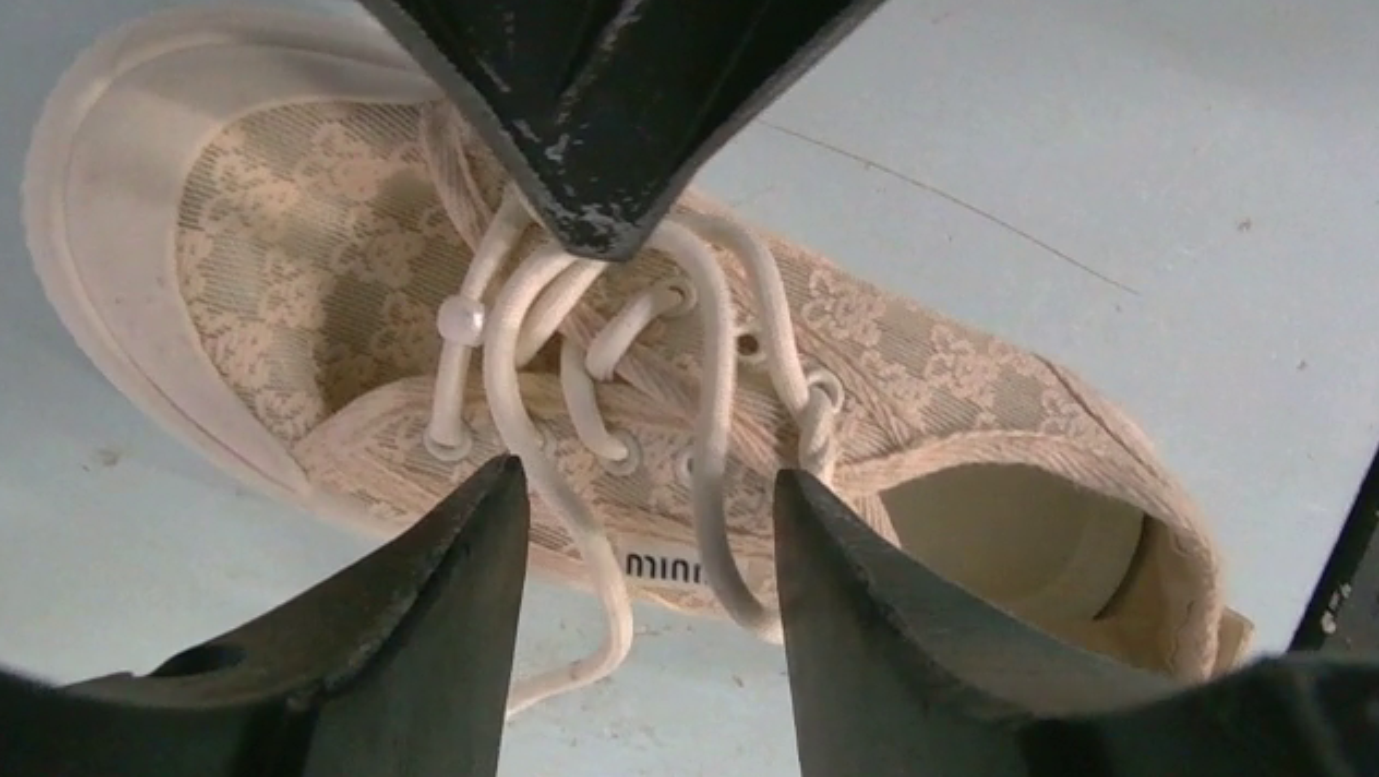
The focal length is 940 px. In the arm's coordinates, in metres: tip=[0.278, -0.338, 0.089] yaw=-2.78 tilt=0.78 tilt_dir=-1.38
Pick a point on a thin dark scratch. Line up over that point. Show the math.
Thin dark scratch: at (1052, 245)
Going straight down, the gripper lands at: (627, 463)
Offset right in the image ≈ 0.121 m
Offset up in the image ≈ 0.040 m
Image right, in the arm's axes = (cos(yaw), sin(yaw)) = (cos(-2.78), sin(-2.78)) = (-0.935, -0.354)
Image up, in the arm's axes = (-sin(yaw), cos(yaw)) = (0.354, -0.935)
Move = offset right × image right + offset up × image up = 0.121 × (-0.935, -0.354) + 0.040 × (0.354, -0.935) = (-0.099, -0.080) m
Target = tip + move = (0.278, -0.338) + (-0.099, -0.080) = (0.179, -0.418) m
Length of the move = √((-0.099)² + (-0.080)²) = 0.127 m
Lined up before moving (within 0.02 m)? 0.127 ≥ 0.02, so no
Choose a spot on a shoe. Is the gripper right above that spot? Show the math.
Shoe: at (286, 241)
Going straight down, the gripper lands at: (627, 463)
Offset right in the image ≈ -0.060 m
Offset up in the image ≈ 0.039 m
Image right, in the arm's axes = (cos(yaw), sin(yaw)) = (cos(-2.78), sin(-2.78)) = (-0.935, -0.354)
Image up, in the arm's axes = (-sin(yaw), cos(yaw)) = (0.354, -0.935)
Move = offset right × image right + offset up × image up = -0.060 × (-0.935, -0.354) + 0.039 × (0.354, -0.935) = (0.070, -0.015) m
Target = tip + move = (0.278, -0.338) + (0.070, -0.015) = (0.348, -0.353) m
Length of the move = √(0.070² + (-0.015)²) = 0.072 m
Lined up (within 0.02 m)? 0.072 ≥ 0.02, so no
